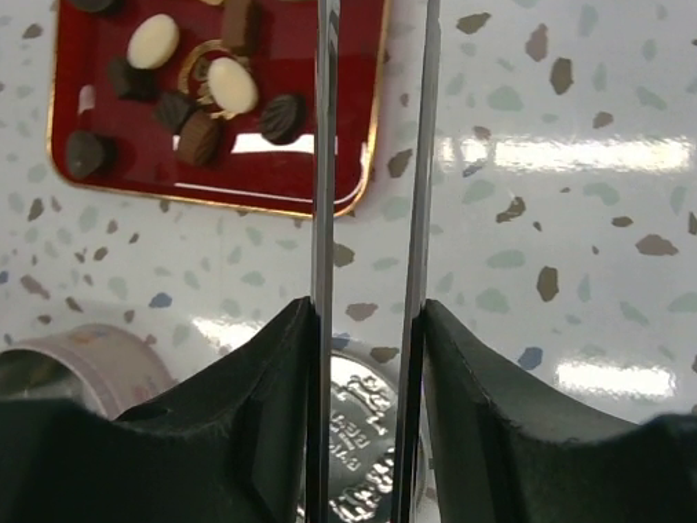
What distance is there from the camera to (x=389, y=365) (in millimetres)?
345

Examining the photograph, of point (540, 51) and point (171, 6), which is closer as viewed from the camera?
point (540, 51)

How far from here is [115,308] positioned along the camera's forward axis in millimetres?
407

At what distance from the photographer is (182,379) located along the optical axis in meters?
0.395

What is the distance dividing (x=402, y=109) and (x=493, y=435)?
0.950 feet

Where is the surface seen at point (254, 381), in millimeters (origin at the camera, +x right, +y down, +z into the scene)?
(-15, 19, 88)

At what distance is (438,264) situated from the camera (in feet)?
1.082

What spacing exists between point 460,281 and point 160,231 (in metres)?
0.213

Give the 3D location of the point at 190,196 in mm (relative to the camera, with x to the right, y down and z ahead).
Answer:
(-107, -45, 370)

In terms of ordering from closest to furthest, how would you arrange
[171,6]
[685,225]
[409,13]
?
1. [685,225]
2. [409,13]
3. [171,6]

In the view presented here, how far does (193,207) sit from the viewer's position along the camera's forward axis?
1.244 feet

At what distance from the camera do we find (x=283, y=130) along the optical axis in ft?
1.101

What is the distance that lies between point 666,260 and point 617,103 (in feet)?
0.298

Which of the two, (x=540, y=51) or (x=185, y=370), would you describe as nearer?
(x=540, y=51)

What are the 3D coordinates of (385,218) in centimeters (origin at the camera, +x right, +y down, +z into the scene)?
(2.3, -2.7, 33.8)

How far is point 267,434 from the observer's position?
0.080 metres

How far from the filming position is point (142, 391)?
36.8 cm

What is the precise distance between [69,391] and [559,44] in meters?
0.421

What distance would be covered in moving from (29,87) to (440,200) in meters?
0.325

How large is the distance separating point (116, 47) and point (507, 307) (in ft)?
1.056

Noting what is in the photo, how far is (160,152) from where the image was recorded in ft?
1.249

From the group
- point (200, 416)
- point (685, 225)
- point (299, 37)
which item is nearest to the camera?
point (200, 416)

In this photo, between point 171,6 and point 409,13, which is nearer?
point 409,13
